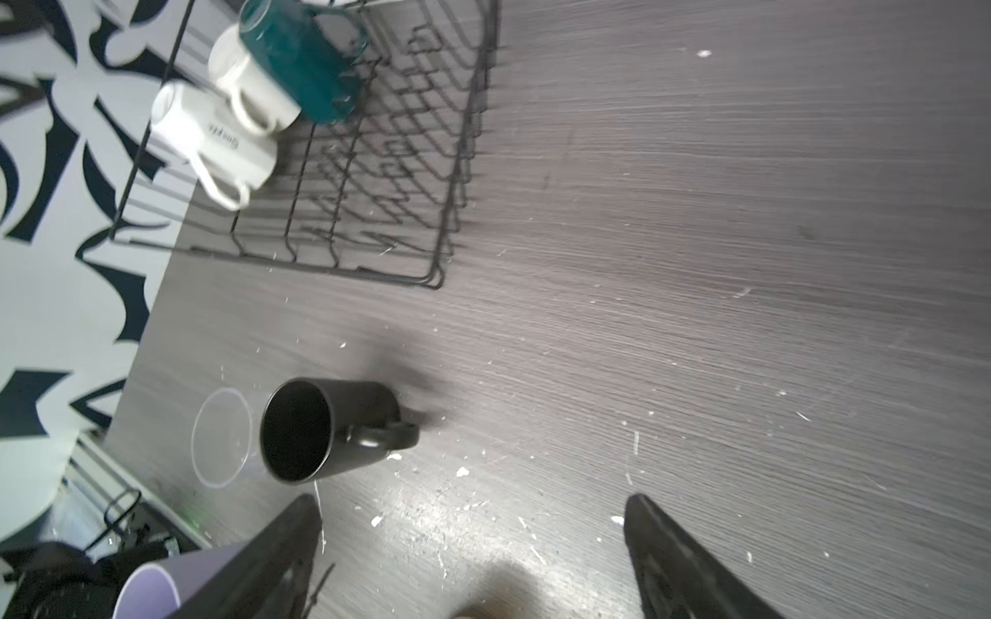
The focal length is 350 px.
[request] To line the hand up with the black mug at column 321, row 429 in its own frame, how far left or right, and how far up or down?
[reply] left: 6.4 in; down: 6.5 in
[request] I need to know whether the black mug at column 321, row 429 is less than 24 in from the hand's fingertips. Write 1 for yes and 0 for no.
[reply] 1
